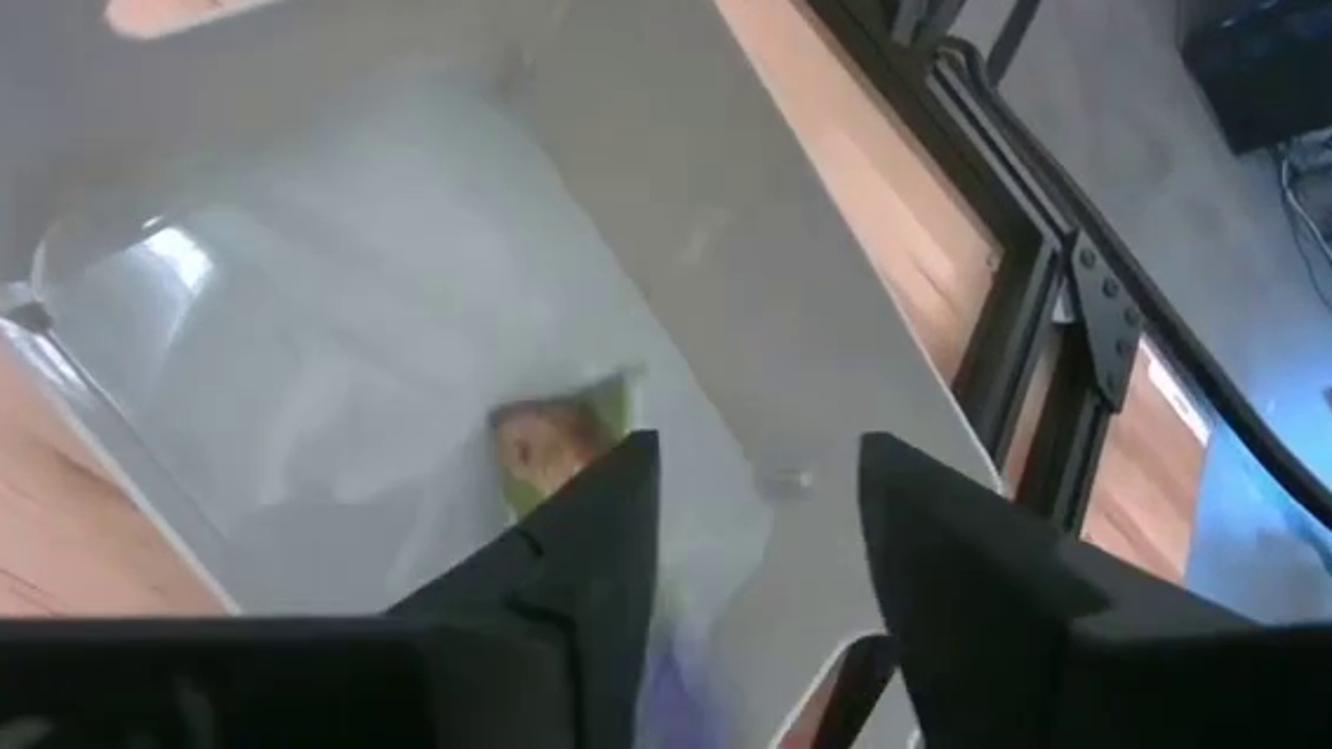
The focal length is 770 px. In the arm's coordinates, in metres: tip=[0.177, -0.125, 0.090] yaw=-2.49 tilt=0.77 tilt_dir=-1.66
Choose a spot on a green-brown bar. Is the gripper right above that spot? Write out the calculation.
Green-brown bar: at (551, 441)
Where the gripper would land: (499, 464)
Gap right in the picture: about 0.015 m
Gap up in the picture: about 0.006 m
Picture right, in the arm's axes = (cos(yaw), sin(yaw)) = (cos(-2.49), sin(-2.49)) = (-0.795, -0.606)
Picture up, in the arm's axes = (-sin(yaw), cos(yaw)) = (0.606, -0.795)
Move = gap right * picture right + gap up * picture up = 0.015 * (-0.795, -0.606) + 0.006 * (0.606, -0.795) = (-0.008, -0.014) m
Goal = tip + move = (0.177, -0.125) + (-0.008, -0.014) = (0.169, -0.139) m
Length of the move = sqrt((-0.008)^2 + (-0.014)^2) = 0.016 m
Lined up (within 0.02 m)? 0.016 < 0.02, so yes
